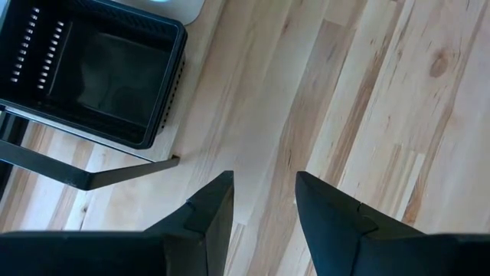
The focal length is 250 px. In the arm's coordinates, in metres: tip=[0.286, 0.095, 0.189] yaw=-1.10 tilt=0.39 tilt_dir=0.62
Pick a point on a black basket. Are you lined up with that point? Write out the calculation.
Black basket: pixel (100, 69)
Spot straight below the gripper: (265, 162)
Gap right in the image ≈ -0.184 m
Gap up in the image ≈ 0.105 m
Image right, in the arm's axes = (cos(yaw), sin(yaw)) = (cos(-1.10), sin(-1.10)) = (0.454, -0.891)
Image up, in the arm's axes = (-sin(yaw), cos(yaw)) = (0.891, 0.454)
Move = gap right * image right + gap up * image up = -0.184 * (0.454, -0.891) + 0.105 * (0.891, 0.454) = (0.010, 0.212) m
Goal = tip + move = (0.286, 0.095) + (0.010, 0.212) = (0.296, 0.307) m
Distance to move = sqrt(0.010^2 + 0.212^2) = 0.212 m
Lined up (within 0.02 m)? 0.212 >= 0.02, so no
